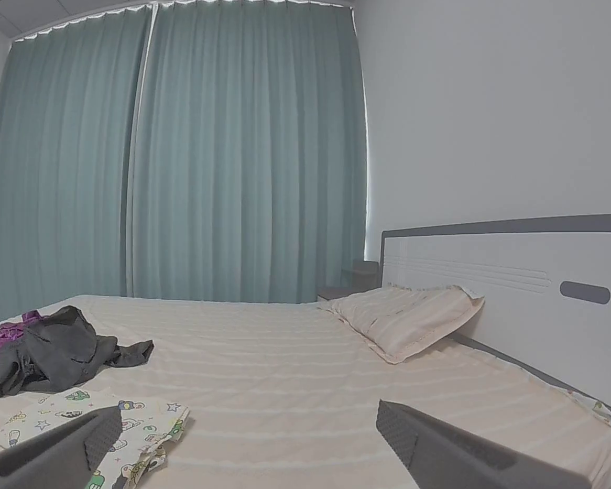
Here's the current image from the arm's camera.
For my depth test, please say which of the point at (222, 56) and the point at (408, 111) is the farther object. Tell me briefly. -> Probably the point at (222, 56).
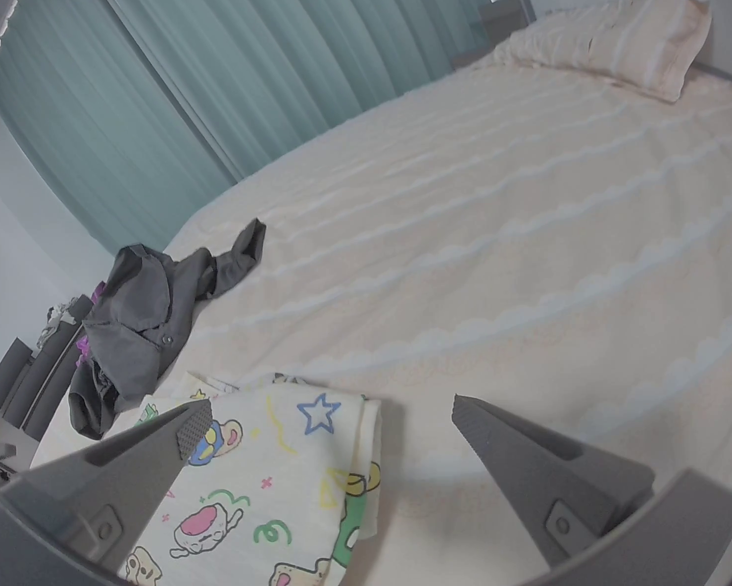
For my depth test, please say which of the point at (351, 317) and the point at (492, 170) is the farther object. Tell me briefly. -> Probably the point at (492, 170).
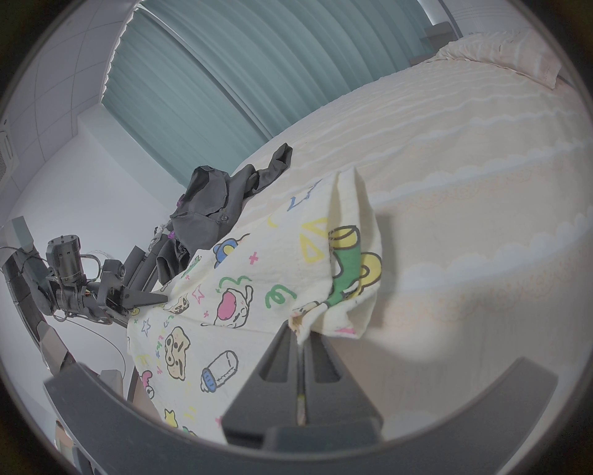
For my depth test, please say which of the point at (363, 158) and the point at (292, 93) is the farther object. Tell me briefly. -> Probably the point at (292, 93).
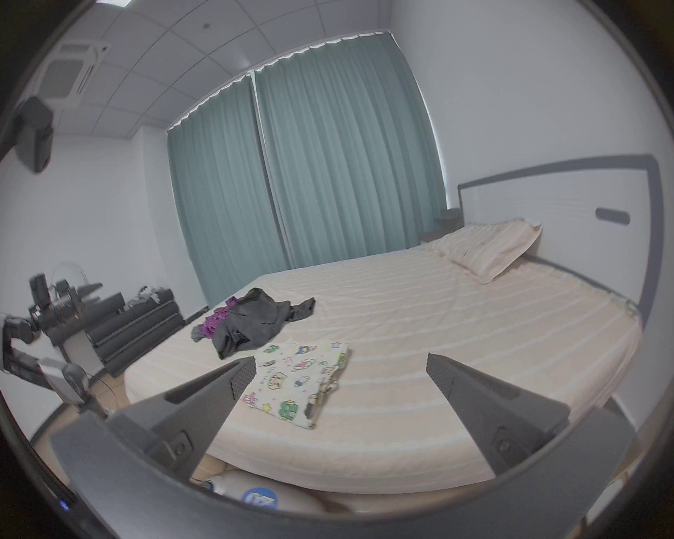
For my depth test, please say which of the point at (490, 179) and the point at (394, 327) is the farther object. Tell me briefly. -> Probably the point at (490, 179).
